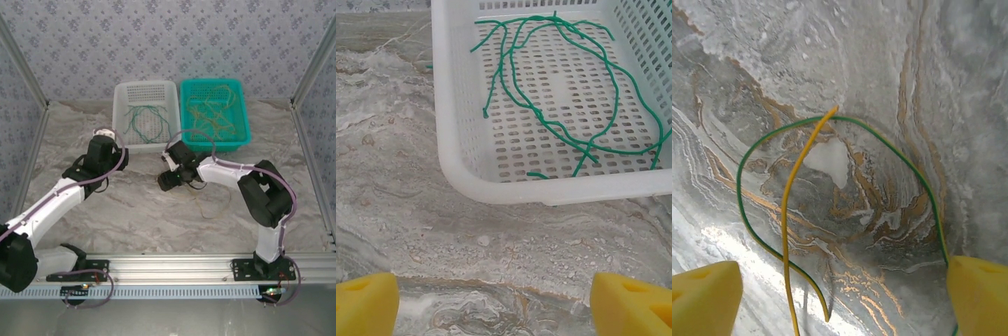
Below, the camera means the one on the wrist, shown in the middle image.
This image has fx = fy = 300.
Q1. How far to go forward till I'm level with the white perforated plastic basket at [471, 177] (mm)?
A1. 96mm

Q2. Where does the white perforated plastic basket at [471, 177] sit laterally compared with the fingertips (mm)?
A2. left 14mm

